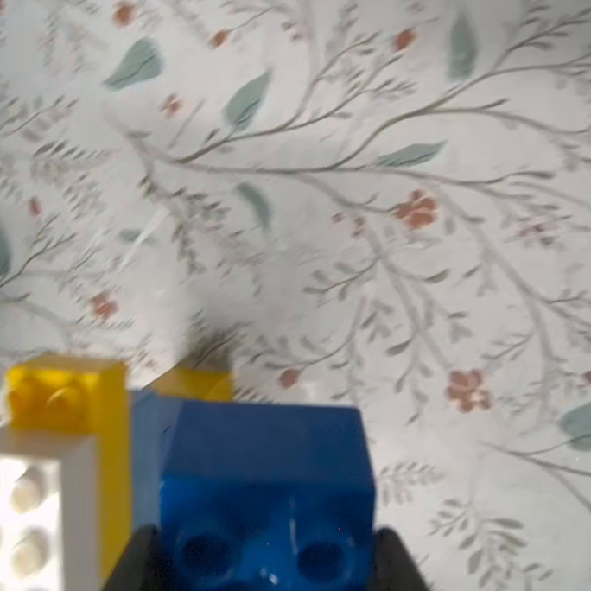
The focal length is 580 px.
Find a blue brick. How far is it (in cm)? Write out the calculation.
Location: (265, 479)
Endpoints: (159, 534), (371, 543)
Apparent size = sqrt((371 - 159)**2 + (543 - 534)**2) = 212 px
Physical size ~ 3.2 cm
Depth = focal length * physical size / apparent size = 580 * 3.2 / 212 = 8.8 cm
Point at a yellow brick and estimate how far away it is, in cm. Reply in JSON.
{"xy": [69, 396], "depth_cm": 17.3}
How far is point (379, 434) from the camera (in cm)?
26.4
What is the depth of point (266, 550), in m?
0.09
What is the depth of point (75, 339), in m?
0.31
